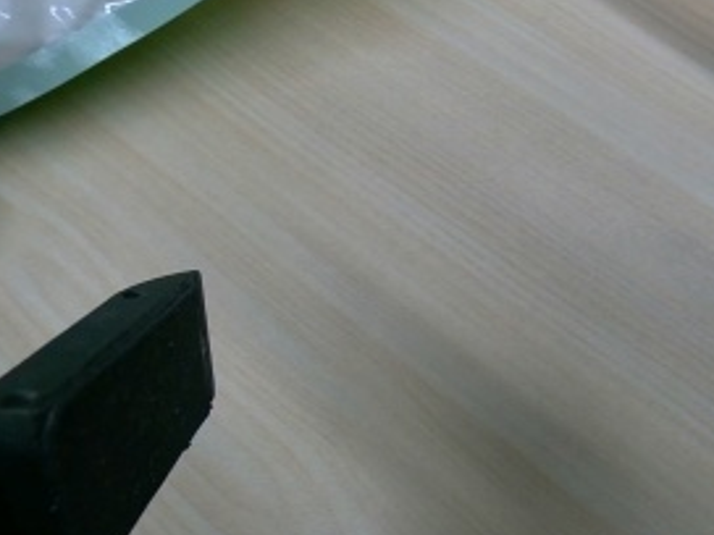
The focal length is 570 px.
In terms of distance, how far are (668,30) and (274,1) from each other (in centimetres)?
12.0

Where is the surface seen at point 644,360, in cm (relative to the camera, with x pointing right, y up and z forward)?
(7.2, -2.3, 13.5)

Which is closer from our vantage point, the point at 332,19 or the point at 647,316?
the point at 647,316

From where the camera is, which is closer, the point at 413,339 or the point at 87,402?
the point at 87,402

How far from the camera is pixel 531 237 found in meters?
0.148

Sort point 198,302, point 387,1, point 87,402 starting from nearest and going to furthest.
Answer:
1. point 87,402
2. point 198,302
3. point 387,1

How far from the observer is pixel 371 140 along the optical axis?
0.541ft

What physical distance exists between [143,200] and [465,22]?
10.9 centimetres

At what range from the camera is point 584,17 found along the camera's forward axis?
6.27 inches

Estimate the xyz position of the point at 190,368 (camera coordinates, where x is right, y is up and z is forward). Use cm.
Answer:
(-2.5, -1.5, 9.0)

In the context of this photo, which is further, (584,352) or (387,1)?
(387,1)

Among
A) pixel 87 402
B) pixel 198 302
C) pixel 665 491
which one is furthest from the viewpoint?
pixel 665 491

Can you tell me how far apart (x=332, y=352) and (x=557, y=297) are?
0.199 feet

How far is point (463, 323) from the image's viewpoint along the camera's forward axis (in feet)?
0.483

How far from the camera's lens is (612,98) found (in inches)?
5.97

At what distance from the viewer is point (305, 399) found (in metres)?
0.152

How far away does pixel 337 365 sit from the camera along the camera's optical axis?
15.2 cm

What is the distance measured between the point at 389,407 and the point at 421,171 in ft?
0.213

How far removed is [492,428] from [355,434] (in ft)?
0.113

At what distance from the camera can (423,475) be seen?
14.1cm

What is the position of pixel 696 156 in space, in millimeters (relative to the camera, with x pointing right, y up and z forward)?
(92, 30, 143)

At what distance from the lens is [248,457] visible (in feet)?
0.496

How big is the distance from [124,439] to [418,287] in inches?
3.61
